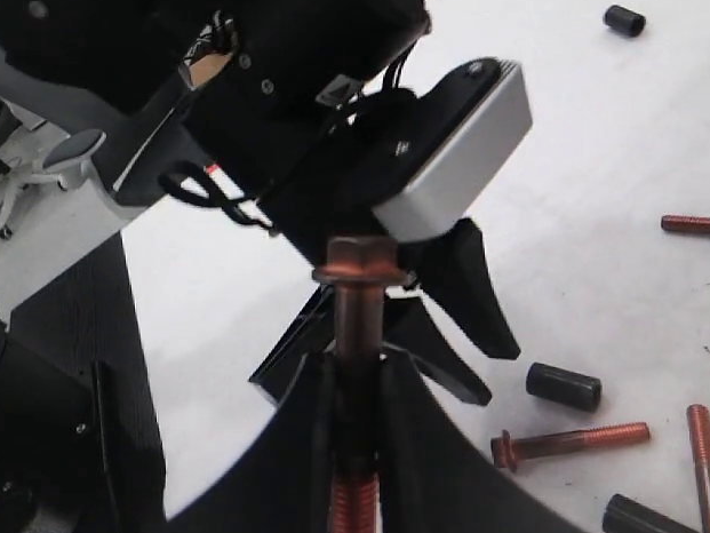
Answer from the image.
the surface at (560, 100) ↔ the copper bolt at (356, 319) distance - 39.2 cm
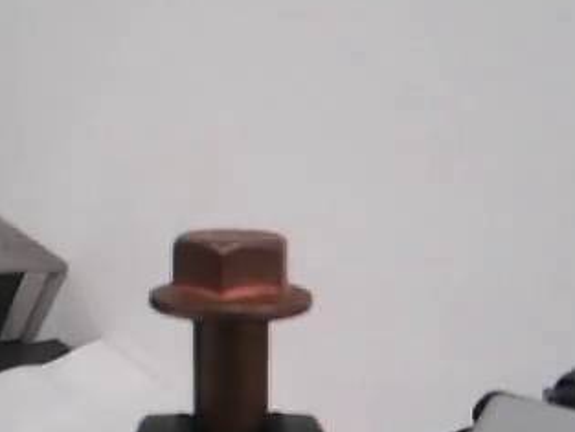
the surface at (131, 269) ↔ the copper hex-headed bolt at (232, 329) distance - 75.6 cm
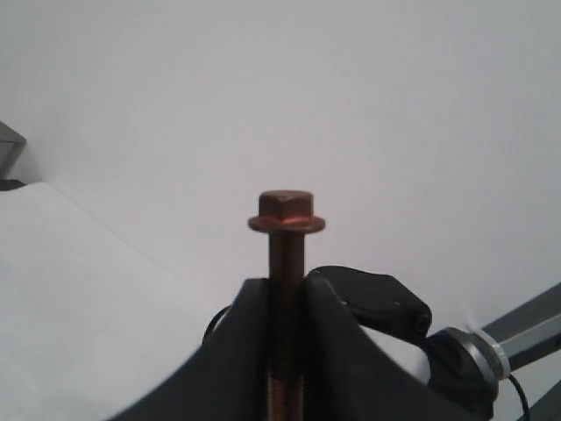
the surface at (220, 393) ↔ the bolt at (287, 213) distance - 4.6 cm
